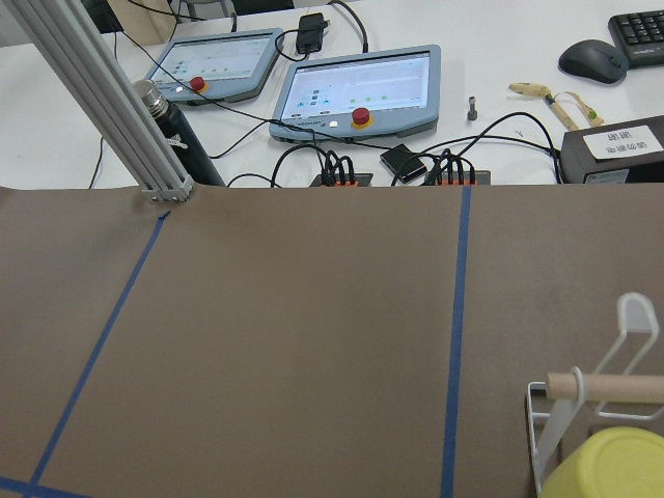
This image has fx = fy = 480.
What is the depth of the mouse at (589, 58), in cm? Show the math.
Actual size ≈ 10.2 cm
Opposite edges: (563, 52), (627, 68)
Size in the image = sqrt((627 - 563)^2 + (68 - 52)^2) = 66 px
Distance = focal length * actual size / size in the image = 480 * 10.2 / 66 = 74.2 cm
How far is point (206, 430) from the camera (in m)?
0.463
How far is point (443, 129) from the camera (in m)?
0.791
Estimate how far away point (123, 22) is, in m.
1.173
